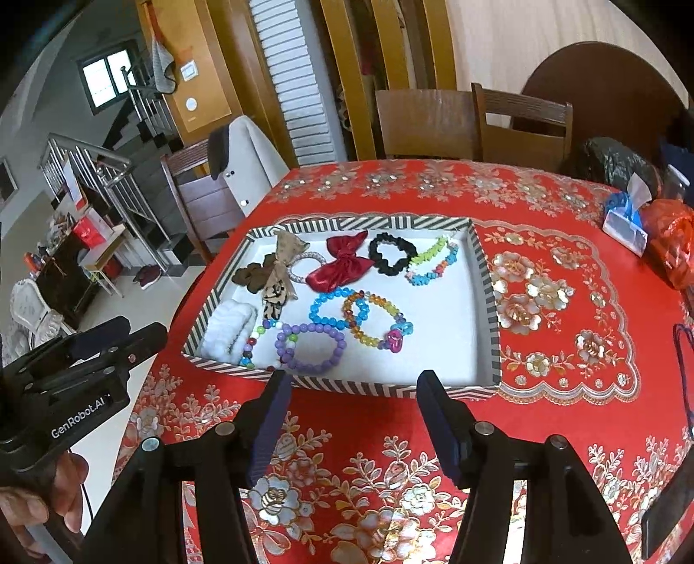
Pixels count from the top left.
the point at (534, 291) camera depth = 27.1 centimeters
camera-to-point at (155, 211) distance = 173.0 centimeters
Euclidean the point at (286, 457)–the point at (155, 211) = 240.4 centimeters
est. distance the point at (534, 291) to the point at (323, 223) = 29.5 centimeters
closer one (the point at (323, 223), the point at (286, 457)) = The point at (286, 457)
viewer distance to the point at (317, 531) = 16.6 centimeters
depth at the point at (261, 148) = 73.8 centimeters
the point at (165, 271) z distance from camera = 187.1 centimeters
